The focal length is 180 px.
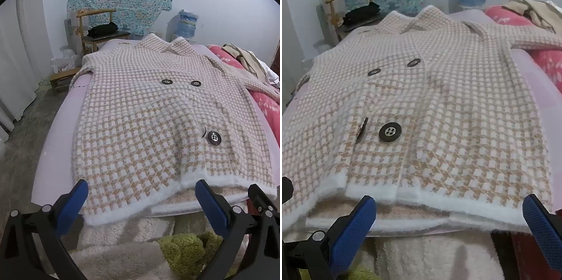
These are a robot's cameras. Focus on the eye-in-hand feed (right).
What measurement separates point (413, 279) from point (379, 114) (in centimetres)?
19.3

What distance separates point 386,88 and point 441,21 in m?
0.377

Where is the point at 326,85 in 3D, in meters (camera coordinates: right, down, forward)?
(-0.212, -0.118, 0.344)

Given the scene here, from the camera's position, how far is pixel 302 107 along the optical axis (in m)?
0.306

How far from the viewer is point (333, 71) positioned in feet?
1.250

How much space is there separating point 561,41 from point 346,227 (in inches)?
20.51

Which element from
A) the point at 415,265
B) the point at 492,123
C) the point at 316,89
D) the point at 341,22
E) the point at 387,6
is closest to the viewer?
the point at 415,265

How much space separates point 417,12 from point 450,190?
1885 millimetres

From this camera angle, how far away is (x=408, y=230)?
0.150 metres

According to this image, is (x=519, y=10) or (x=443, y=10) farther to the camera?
(x=443, y=10)

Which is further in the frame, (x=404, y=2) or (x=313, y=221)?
(x=404, y=2)

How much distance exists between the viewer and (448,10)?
153.4 cm

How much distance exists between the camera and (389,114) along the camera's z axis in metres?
0.226

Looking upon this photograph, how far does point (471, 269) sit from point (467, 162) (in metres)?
0.112

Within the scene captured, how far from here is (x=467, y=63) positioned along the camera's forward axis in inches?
12.34

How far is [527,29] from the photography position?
379 millimetres

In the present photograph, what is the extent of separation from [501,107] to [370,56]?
12.89 inches

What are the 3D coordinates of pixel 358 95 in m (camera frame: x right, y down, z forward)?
(-0.091, -0.062, 0.242)

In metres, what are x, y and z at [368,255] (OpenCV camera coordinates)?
(-0.066, 0.129, 0.170)

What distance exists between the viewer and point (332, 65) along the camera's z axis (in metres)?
0.399

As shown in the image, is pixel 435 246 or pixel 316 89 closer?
pixel 435 246

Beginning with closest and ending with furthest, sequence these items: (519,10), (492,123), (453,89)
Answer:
1. (492,123)
2. (453,89)
3. (519,10)

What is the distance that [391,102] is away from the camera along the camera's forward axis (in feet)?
0.798
